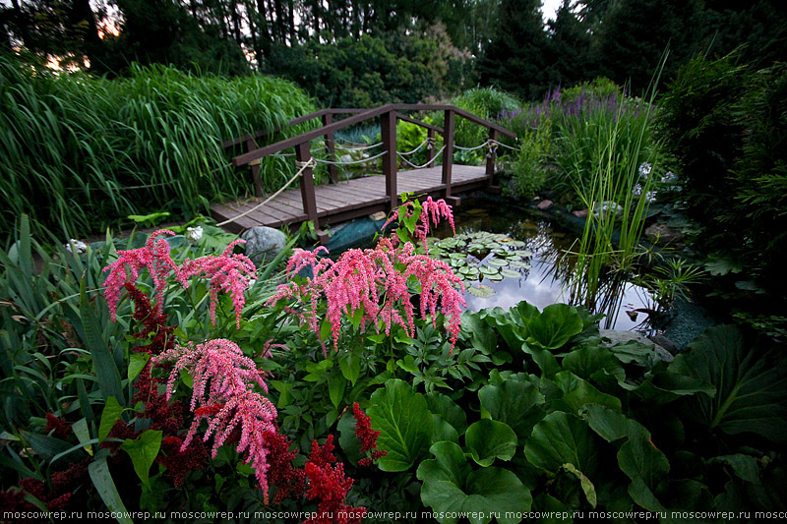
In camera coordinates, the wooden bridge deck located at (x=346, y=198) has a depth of 3.66 m.
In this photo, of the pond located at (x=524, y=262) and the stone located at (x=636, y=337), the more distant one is the pond.
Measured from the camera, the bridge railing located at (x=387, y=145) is 3.67 m away.
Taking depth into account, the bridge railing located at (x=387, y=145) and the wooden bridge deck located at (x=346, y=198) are 0.58 m apart.
